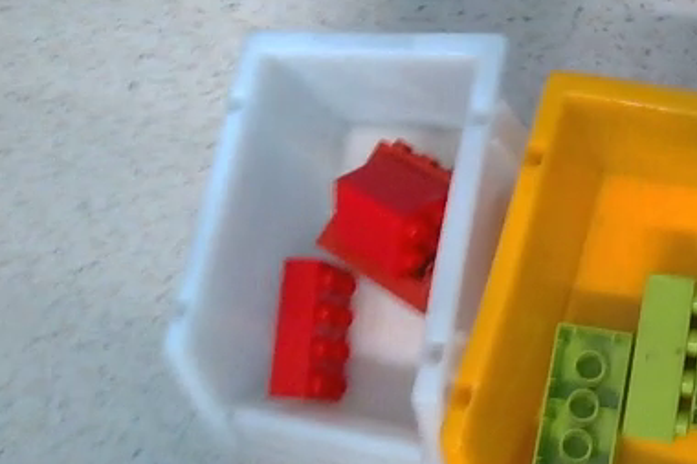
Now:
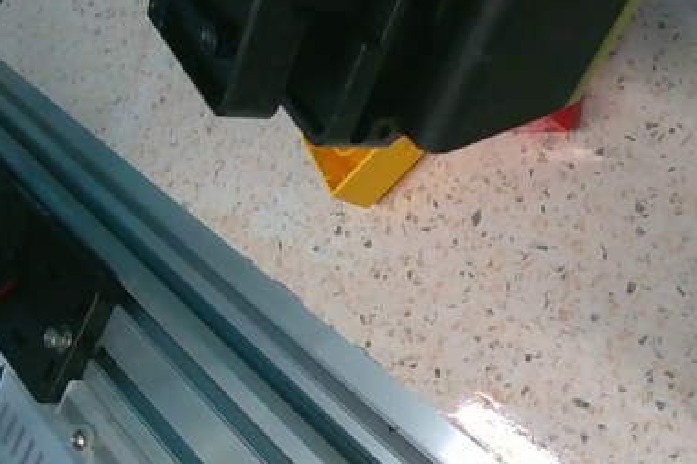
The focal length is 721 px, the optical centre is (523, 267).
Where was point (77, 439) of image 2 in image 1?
out of view
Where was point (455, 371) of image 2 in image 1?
out of view
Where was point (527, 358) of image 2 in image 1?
out of view
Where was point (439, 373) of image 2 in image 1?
out of view
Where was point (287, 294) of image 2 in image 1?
out of view
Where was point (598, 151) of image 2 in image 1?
out of view
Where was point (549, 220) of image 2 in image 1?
out of view
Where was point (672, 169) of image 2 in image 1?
out of view
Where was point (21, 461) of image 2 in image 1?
out of view
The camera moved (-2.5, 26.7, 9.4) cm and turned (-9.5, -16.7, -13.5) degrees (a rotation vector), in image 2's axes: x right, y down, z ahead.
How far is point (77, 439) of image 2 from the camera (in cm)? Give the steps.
Match in image 1: out of view, so can't triangulate
Estimated depth ~ 33.5 cm
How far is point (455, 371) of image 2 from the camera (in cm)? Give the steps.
Match in image 1: out of view, so can't triangulate
Estimated depth ~ 24.0 cm
